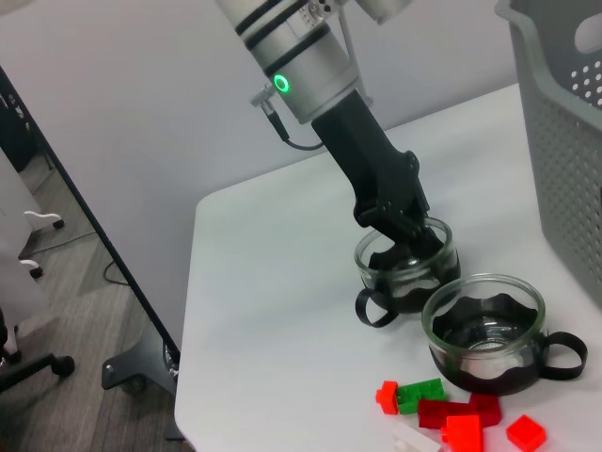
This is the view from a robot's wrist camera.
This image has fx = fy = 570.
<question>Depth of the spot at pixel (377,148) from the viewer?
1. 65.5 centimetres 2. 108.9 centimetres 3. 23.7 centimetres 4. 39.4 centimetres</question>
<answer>4.</answer>
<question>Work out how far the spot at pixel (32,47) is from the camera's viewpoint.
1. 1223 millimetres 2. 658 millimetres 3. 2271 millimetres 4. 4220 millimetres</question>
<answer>2.</answer>
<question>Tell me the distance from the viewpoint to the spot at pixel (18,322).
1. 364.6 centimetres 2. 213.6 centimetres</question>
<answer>2.</answer>
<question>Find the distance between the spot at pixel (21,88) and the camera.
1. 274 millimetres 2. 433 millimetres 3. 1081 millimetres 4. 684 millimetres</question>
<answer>4.</answer>
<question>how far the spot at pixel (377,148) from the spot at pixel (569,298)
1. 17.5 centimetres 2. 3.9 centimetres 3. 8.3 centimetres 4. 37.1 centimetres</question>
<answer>1.</answer>
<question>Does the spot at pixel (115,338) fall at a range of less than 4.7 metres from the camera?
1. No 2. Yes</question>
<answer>2.</answer>
